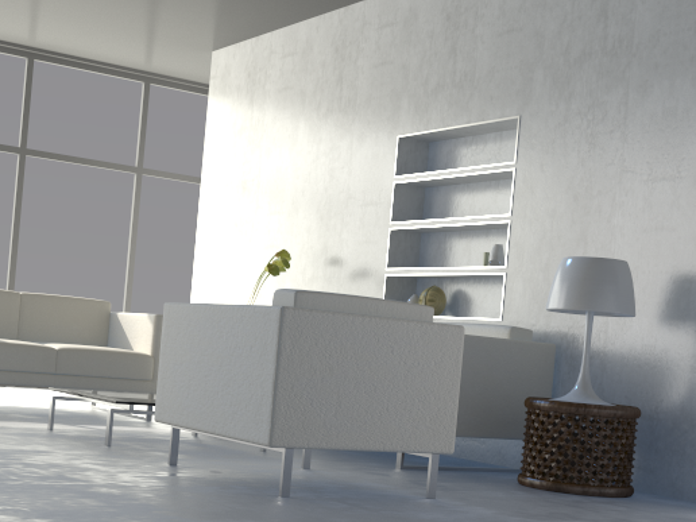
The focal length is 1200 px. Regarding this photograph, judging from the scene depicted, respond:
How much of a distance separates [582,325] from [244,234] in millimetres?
3021

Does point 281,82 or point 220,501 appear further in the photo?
point 281,82

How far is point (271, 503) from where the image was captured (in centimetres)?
351

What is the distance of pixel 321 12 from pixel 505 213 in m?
1.96

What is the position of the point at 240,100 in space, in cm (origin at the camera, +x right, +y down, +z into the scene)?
(-72, -107, 810)

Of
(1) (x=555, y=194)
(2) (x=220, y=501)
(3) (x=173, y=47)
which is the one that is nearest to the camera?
(2) (x=220, y=501)

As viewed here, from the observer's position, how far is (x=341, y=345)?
381cm

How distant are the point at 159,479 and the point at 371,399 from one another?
738 millimetres

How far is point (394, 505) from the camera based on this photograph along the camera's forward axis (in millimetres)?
3773

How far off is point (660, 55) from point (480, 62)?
3.69 ft

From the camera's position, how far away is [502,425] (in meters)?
5.28

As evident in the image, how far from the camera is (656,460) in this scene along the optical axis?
500 centimetres

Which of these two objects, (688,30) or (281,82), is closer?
(688,30)

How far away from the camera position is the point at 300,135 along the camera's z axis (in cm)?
745

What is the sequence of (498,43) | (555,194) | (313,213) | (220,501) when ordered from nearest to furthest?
1. (220,501)
2. (555,194)
3. (498,43)
4. (313,213)

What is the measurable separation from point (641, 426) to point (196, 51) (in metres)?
4.68

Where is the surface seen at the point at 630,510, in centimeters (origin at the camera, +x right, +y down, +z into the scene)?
(100, 88, 429)

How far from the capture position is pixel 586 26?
563cm

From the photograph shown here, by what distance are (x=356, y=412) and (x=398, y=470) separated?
4.00 ft

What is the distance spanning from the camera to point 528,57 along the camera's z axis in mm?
5909

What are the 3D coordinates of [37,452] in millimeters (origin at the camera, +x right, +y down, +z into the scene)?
(-1143, 703, 4287)

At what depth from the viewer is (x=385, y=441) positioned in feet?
12.8

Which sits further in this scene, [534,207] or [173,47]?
[173,47]
